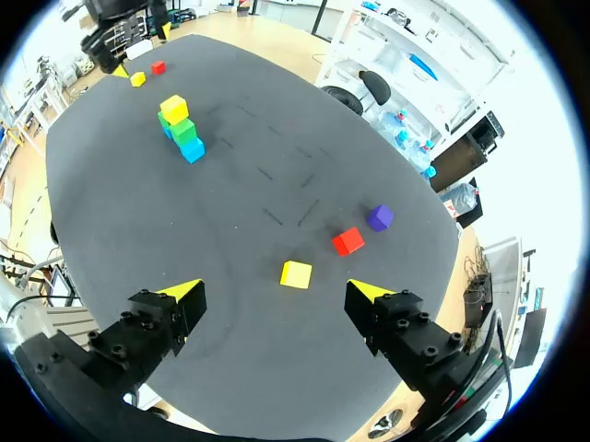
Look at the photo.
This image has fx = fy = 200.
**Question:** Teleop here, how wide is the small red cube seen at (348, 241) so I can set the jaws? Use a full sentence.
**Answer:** A gripper closing on the small red cube seen at (348, 241) needs an opening of about 4.3 centimeters.

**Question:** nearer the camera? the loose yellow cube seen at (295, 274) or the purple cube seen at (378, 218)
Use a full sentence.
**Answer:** Of the two, the loose yellow cube seen at (295, 274) and the purple cube seen at (378, 218), the one nearest the camera is the loose yellow cube.

